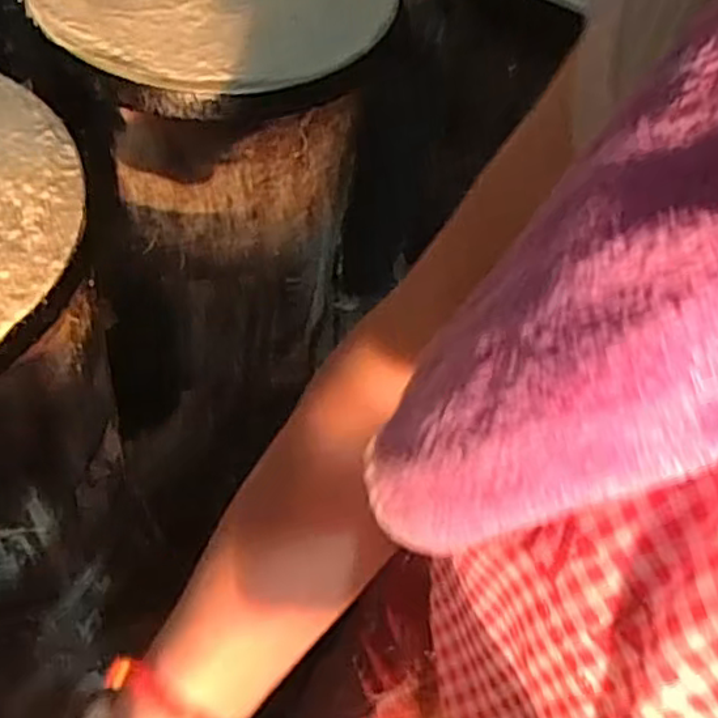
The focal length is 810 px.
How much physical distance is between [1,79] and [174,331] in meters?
0.418

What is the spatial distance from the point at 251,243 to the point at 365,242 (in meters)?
0.245

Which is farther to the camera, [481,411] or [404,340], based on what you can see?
[404,340]

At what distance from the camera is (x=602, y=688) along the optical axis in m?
0.248

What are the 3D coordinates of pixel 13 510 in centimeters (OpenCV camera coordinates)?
(-34.6, 15.1, 76.6)

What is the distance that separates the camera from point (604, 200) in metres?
0.198

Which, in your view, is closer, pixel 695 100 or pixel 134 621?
pixel 695 100

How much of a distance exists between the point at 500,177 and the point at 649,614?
17.1cm

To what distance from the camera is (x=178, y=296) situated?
100.8cm

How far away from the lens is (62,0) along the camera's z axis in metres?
0.803

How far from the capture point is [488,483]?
0.234 metres

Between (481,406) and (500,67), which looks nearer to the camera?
(481,406)

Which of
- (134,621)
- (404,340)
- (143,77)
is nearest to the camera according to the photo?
(404,340)

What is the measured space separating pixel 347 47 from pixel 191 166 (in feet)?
0.667

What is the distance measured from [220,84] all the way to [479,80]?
1.252ft

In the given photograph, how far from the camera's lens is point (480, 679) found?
328 millimetres

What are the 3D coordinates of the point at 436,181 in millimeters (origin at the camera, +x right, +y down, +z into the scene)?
(97, -243, 1127)

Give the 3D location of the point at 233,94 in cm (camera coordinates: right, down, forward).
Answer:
(-12.4, -25.3, 76.3)

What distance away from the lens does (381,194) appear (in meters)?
1.106

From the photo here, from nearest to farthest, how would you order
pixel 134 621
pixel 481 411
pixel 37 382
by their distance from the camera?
pixel 481 411
pixel 37 382
pixel 134 621

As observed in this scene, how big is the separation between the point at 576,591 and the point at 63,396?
1.979 feet

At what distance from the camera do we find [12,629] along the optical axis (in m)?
0.958

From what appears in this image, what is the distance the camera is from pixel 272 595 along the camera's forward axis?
14.11 inches
